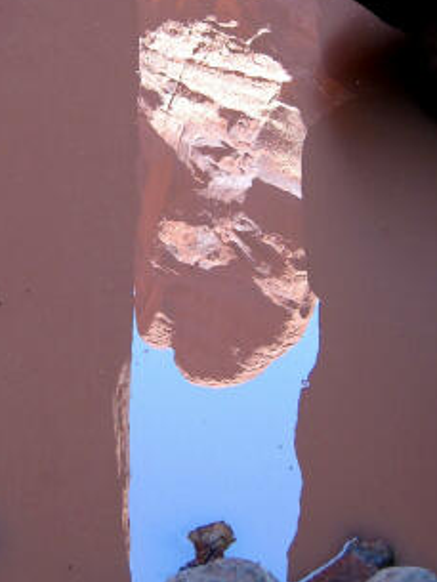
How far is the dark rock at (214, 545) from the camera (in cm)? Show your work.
Edge pixels: (192, 548), (234, 535)
Actual span ~ 8.2 cm
Span in the image = sqrt((234 - 192)**2 + (548 - 535)**2) = 44 px
Focal length ~ 990 px
Distance from the camera = focal length * actual span / span in the image = 990 * 8.2 / 44 = 184.5 cm
